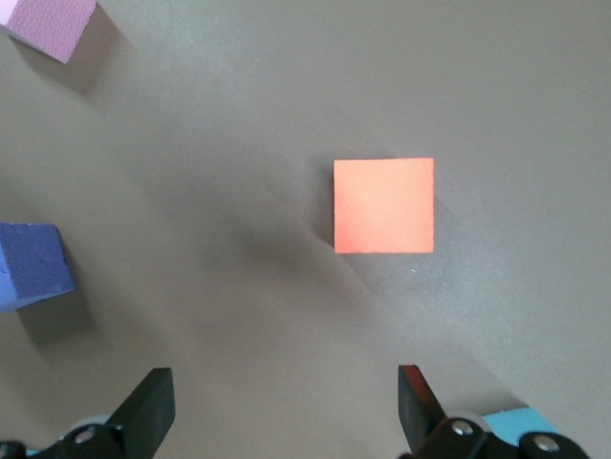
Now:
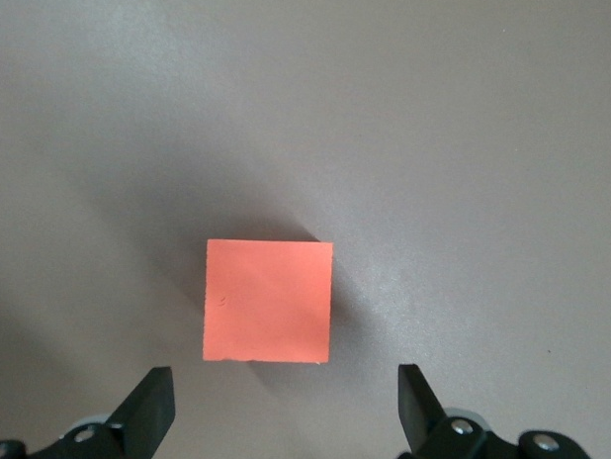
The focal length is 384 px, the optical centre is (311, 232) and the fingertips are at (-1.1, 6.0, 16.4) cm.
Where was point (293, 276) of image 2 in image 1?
[402, 185]
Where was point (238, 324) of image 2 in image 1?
[361, 224]
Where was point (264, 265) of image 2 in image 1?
[379, 178]
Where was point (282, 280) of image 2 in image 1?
[393, 189]
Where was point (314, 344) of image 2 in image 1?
[422, 238]
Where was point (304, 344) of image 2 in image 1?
[413, 238]
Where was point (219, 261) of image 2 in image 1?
[344, 176]
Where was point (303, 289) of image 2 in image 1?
[410, 195]
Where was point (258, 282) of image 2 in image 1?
[375, 191]
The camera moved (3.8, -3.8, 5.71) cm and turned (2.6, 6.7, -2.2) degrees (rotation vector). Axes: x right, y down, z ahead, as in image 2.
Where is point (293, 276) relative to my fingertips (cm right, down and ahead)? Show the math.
Match in image 1: (402, 185)
Lens distortion: small
Corrected for the turn = (402, 185) rotated by (-2.6, -6.7, 2.2) degrees = (357, 206)
Shift in y = 206 - 276 = -70 px
Pixels from centre = 206 - 232 = -26 px
Depth = (focal length × move down - pixels from centre × move ahead) / shift = (384 × (-3.8) - (-26) × 5.71) / (-70) = (-1459.2 - (-148.46)) / (-70) = -1310.74 / (-70) = 18.7 cm
Right of the camera = (x - centre x) × depth / focal length = (293 - 311) × 18.7 / 384 = -0.9 cm
Down from the camera = (y - centre y) × depth / focal length = (276 - 232) × 18.7 / 384 = 2.1 cm
Offset = (right, down, depth) - fingertips = (-0.9, 2.1, 18.7) - (-1.1, 6.0, 16.4) = (0.2, -3.9, 2.3) cm
Would the fingertips close on that exact spot? no
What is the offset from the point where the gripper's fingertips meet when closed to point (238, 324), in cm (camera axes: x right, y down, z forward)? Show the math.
Match in image 1: (361, 224)
Lens distortion: small
Corrected for the turn = (361, 224) rotated by (-2.6, -6.7, 2.2) degrees = (316, 242)
Shift in y = 242 - 324 = -82 px
Pixels from centre = 242 - 232 = 10 px
Depth = (focal length × move down - pixels from centre × move ahead) / shift = (384 × (-3.8) - 10 × 5.71) / (-82) = (-1459.2 - 57.1) / (-82) = -1516.3 / (-82) = 18.5 cm
Right of the camera = (x - centre x) × depth / focal length = (238 - 311) × 18.5 / 384 = -3.5 cm
Down from the camera = (y - centre y) × depth / focal length = (324 - 232) × 18.5 / 384 = 4.4 cm
Offset = (right, down, depth) - fingertips = (-3.5, 4.4, 18.5) - (-1.1, 6.0, 16.4) = (-2.4, -1.6, 2.1) cm
Would the fingertips close on that exact spot? no
